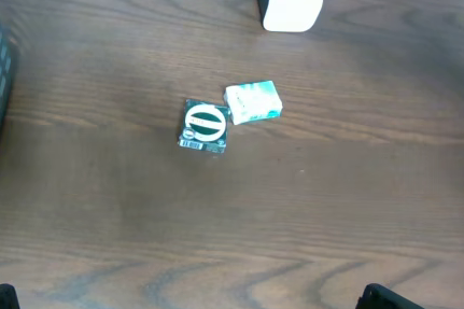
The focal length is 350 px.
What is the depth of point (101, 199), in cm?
44.8
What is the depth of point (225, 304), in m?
0.426
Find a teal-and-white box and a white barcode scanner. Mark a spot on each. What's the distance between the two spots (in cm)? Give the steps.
Teal-and-white box: at (253, 100), depth ≈ 49.3 cm
White barcode scanner: at (289, 3), depth ≈ 53.7 cm
Offset in the image plane ≈ 17.3 cm
Depth offset = 53.7 - 49.3 = 4.4 cm
Straight-line distance = √(offset in the image plane² + depth offset²) = √(17.3² + 4.4²) = 17.9 cm
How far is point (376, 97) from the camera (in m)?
0.565
